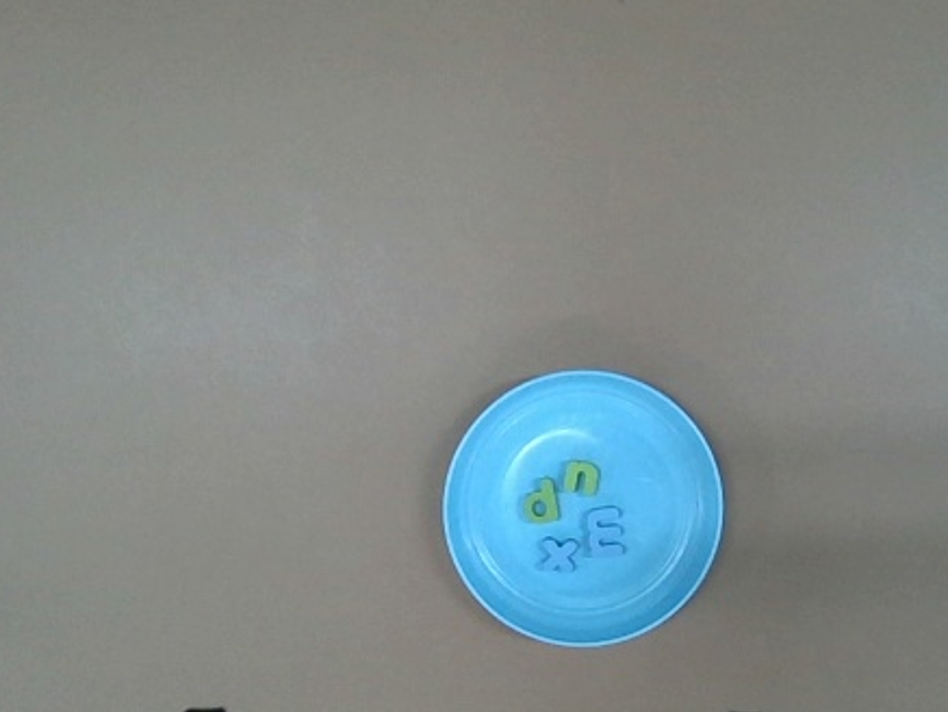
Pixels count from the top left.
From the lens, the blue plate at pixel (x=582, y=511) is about 62 cm away.
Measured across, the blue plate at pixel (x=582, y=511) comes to 20 cm.
